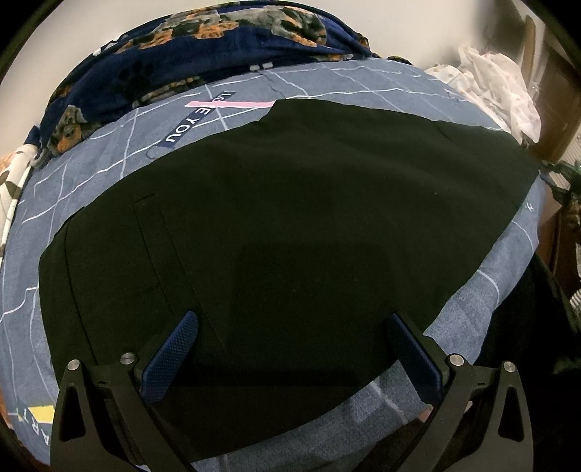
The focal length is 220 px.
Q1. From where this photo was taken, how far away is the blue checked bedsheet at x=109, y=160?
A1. 19 cm

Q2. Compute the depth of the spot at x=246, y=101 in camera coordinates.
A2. 25 cm

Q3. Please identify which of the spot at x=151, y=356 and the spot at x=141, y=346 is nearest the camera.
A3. the spot at x=151, y=356

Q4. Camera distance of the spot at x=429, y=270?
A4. 12 cm

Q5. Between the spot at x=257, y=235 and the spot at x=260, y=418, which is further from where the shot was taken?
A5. the spot at x=257, y=235

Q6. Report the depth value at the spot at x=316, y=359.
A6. 10 cm

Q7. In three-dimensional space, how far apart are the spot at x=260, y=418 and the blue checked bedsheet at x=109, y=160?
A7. 30 cm

